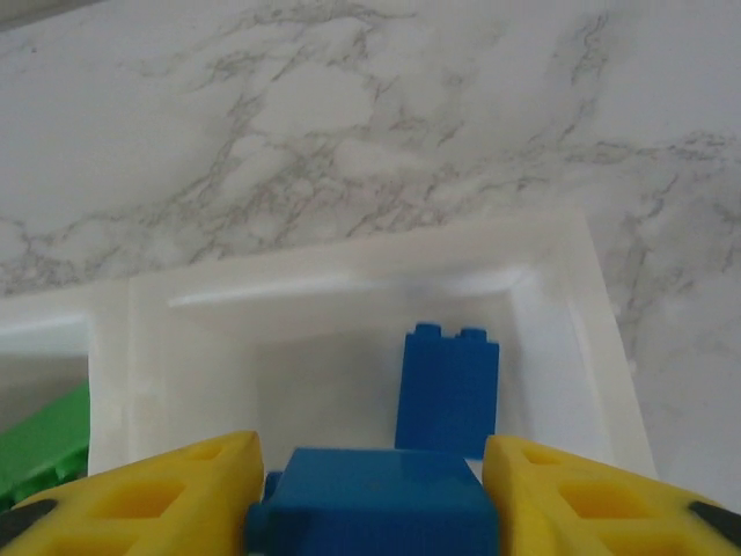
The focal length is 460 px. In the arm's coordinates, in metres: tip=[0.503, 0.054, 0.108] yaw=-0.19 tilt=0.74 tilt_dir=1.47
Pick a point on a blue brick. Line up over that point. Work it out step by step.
Blue brick: pixel (371, 511)
Going straight down, the gripper lands at: (373, 457)
Gap right in the picture ≈ 0.001 m
Gap up in the picture ≈ -0.007 m
Picture right, in the arm's axes = (cos(yaw), sin(yaw)) = (cos(-0.19), sin(-0.19)) = (0.982, -0.189)
Picture up, in the arm's axes = (-sin(yaw), cos(yaw)) = (0.189, 0.982)
Move = gap right × picture right + gap up × picture up = 0.001 × (0.982, -0.189) + (-0.007) × (0.189, 0.982) = (0.000, -0.007) m
New position = tip + move = (0.503, 0.054) + (0.000, -0.007) = (0.503, 0.047) m
Length of the move = √(0.000² + (-0.007)²) = 0.007 m
Lined up to begin with (within 0.02 m)? 0.007 < 0.02, so yes
